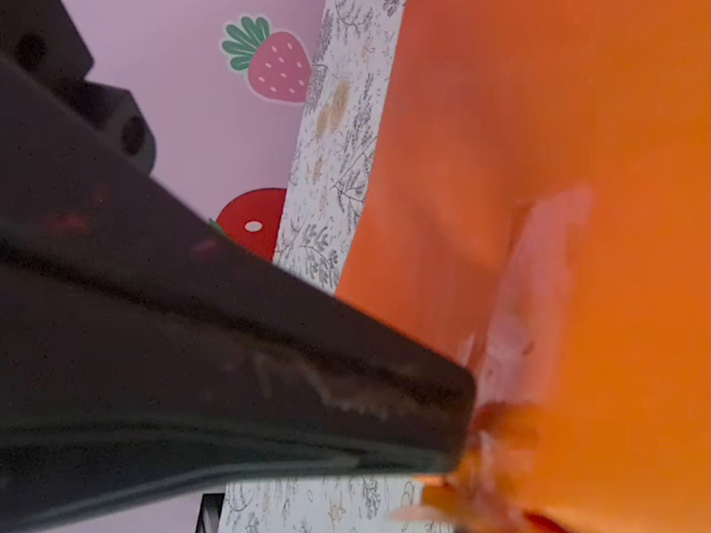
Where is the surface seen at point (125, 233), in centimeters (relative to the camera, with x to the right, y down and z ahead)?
(-2.2, -0.4, 7.1)

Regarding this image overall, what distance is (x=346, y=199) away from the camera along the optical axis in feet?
1.43

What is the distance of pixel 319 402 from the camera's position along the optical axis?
0.240 ft

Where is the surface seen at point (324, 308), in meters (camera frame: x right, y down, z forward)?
(-0.003, 0.004, 0.075)

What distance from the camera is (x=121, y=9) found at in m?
0.60

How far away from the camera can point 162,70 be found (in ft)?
2.04

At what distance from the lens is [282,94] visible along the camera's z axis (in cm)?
65.4

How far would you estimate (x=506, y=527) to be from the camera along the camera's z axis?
84 millimetres

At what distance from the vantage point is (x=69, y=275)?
0.07 m

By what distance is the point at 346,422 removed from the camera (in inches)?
2.90

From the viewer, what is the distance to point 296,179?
572mm

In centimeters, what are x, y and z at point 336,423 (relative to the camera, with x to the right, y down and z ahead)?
(-0.1, 1.5, 7.3)
